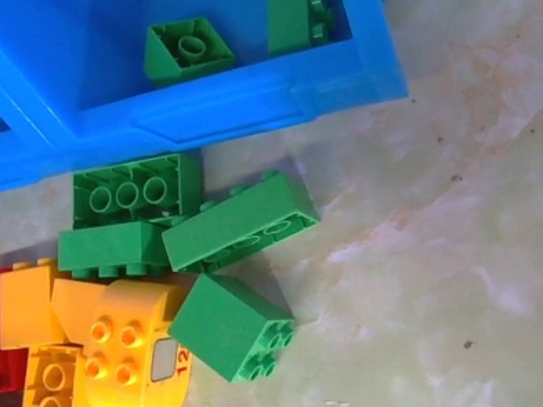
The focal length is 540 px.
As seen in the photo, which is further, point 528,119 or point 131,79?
point 131,79

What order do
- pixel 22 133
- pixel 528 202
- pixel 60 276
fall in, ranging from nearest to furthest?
pixel 528 202
pixel 22 133
pixel 60 276

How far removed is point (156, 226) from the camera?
26.1 centimetres

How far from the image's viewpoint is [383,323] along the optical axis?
232mm

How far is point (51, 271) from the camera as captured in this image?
0.27 meters

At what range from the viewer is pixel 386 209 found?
0.791 feet

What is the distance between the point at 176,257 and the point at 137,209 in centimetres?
4.4

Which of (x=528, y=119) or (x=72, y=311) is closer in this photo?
(x=528, y=119)

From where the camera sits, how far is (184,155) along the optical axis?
266mm

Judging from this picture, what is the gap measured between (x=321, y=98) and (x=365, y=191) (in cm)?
4.9

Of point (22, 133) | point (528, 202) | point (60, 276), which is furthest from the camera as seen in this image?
point (60, 276)

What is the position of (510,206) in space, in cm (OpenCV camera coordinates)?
(10.1, 0.1, 22.1)

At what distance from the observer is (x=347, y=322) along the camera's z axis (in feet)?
0.78

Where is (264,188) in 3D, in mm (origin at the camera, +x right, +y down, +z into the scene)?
(-3, -6, 231)

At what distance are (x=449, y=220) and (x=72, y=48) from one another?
0.18 m

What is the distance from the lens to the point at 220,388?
0.839ft

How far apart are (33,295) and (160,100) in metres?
0.12

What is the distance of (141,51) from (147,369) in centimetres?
16.1

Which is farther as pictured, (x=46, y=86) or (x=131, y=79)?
(x=131, y=79)

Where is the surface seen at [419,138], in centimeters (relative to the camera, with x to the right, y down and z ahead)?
(6.7, -2.9, 24.2)

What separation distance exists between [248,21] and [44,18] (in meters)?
0.10

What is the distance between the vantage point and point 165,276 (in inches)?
10.77

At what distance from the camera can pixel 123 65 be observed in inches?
10.84
